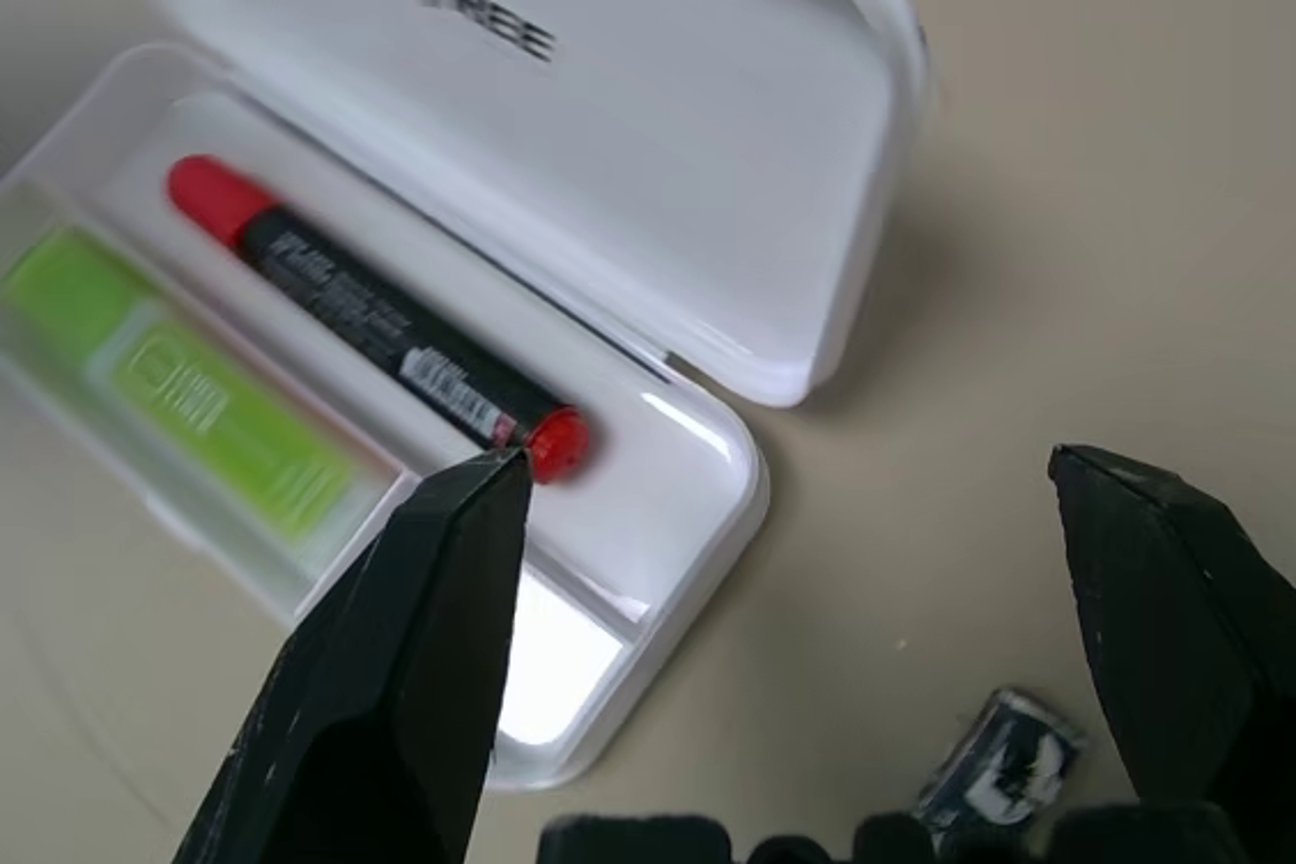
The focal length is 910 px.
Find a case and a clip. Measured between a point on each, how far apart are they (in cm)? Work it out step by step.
Case: pixel (692, 518), depth ≈ 18.4 cm
Clip: pixel (1000, 764), depth ≈ 16.6 cm
Difference in the image plane ≈ 7.2 cm
Depth difference = 18.4 − 16.6 = 1.8 cm
Total distance = √(difference in the image plane² + depth difference²) = √(7.2² + 1.8²) = 7.4 cm
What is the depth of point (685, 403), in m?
0.191
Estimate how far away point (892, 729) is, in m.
0.174
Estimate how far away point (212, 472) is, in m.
0.194
